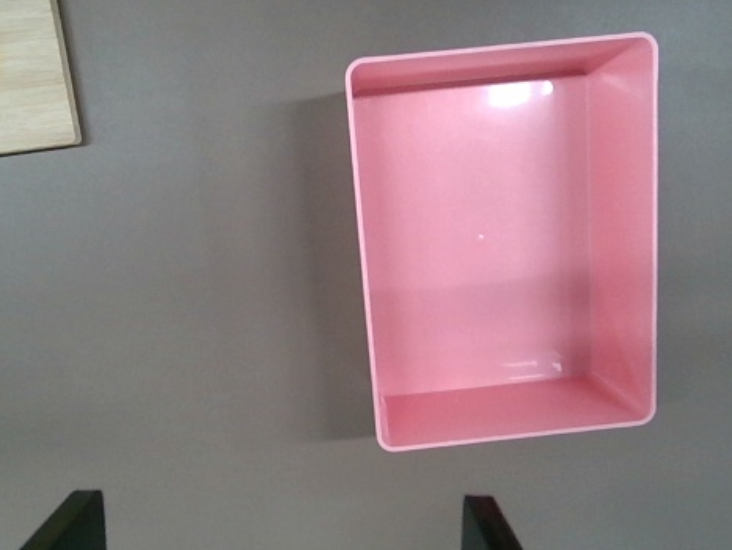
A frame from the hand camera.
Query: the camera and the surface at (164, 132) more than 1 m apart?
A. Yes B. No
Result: B
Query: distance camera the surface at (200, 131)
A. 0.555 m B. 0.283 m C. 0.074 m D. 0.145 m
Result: A
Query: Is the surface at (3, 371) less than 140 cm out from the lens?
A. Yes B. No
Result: A
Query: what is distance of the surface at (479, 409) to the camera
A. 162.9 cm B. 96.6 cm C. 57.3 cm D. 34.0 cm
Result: C
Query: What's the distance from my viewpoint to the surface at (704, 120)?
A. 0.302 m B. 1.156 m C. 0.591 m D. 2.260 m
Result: C
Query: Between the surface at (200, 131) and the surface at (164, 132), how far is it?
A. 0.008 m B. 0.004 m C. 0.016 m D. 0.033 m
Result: D
